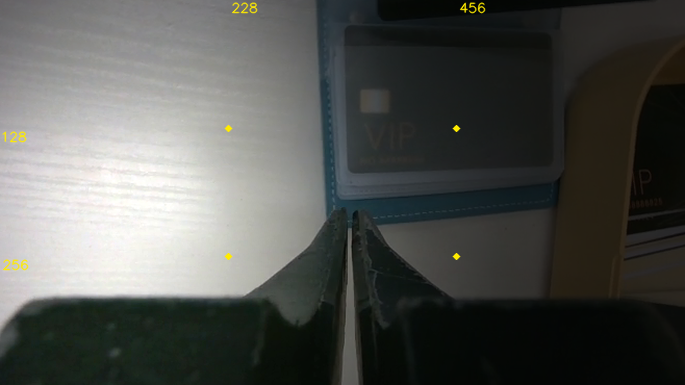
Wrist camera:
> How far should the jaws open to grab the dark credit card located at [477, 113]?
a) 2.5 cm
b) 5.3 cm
b
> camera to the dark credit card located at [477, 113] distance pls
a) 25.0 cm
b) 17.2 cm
b
